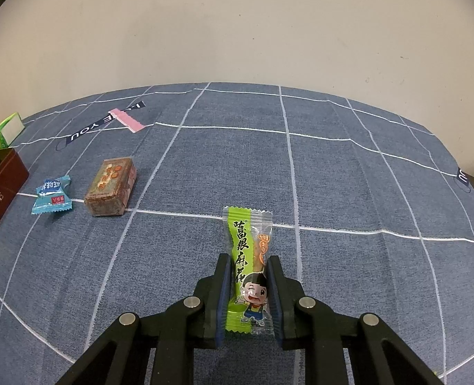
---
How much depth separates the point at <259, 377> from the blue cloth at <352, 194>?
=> My estimate is 8.9 centimeters.
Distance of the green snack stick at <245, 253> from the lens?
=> Its depth is about 11.6 centimeters.
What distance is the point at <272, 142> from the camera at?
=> The camera is 21.7 centimeters from the point at <272, 142>.
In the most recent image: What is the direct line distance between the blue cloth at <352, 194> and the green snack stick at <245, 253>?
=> Around 11.5 centimeters, point to point.
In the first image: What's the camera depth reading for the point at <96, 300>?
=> It's roughly 10.4 centimeters from the lens.
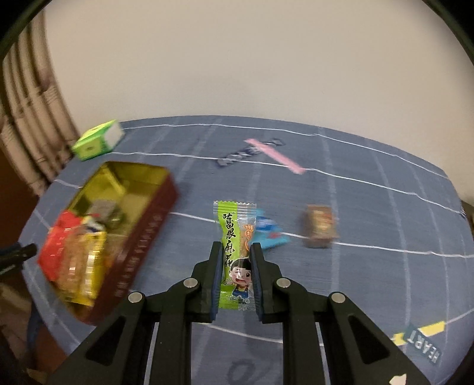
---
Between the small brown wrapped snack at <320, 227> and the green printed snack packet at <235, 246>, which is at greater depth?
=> Looks like the small brown wrapped snack.
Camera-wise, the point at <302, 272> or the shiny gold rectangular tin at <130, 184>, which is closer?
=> The point at <302, 272> sits closer.
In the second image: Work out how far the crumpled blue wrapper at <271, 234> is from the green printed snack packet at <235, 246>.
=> Looks like 9.1 centimeters.
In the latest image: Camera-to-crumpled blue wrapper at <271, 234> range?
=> Estimated at 19.7 centimeters.
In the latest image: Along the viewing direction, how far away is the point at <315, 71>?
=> Somewhere near 28.7 centimeters.
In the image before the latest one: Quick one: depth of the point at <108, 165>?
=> It's 16.1 centimeters away.
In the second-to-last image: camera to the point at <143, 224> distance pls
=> Roughly 14.6 centimeters from the viewpoint.
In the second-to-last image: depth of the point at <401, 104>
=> That's 30.6 centimeters.
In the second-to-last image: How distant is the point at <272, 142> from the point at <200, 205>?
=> Just about 10.7 centimeters.
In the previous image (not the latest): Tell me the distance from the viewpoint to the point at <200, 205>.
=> Around 15.8 centimeters.
